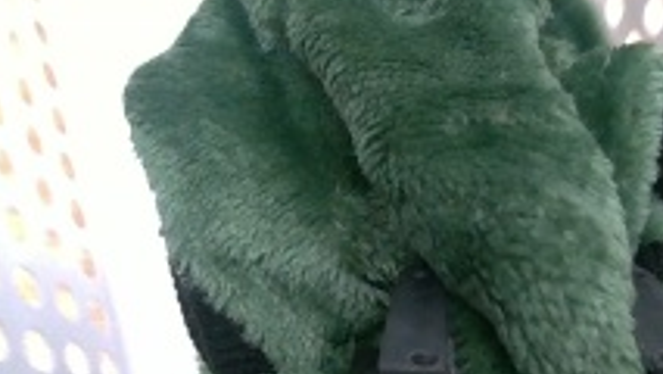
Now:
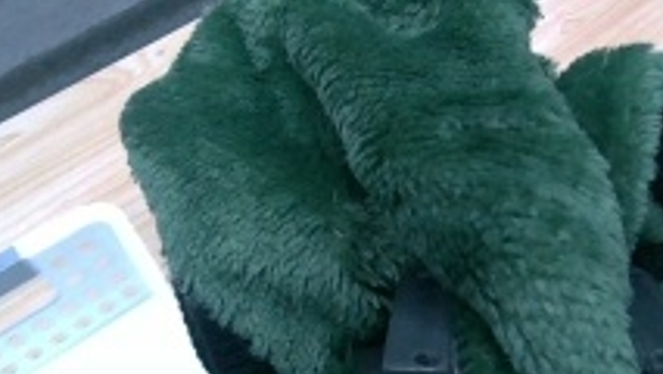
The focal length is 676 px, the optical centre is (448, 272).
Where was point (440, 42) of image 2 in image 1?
moved
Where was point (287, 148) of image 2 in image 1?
moved
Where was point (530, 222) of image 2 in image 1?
moved
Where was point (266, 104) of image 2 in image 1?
moved
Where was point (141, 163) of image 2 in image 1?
moved
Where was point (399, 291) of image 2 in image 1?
moved
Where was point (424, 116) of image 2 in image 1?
moved
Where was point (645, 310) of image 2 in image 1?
on the gripper
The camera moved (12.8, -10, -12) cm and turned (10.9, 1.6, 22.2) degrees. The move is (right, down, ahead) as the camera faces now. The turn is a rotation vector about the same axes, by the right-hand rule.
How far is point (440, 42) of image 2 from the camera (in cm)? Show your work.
Match in image 1: it moved, so can't triangulate
Depth ~ 9.8 cm
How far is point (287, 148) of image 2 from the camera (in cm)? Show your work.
Match in image 1: it moved, so can't triangulate
Depth ~ 10.1 cm
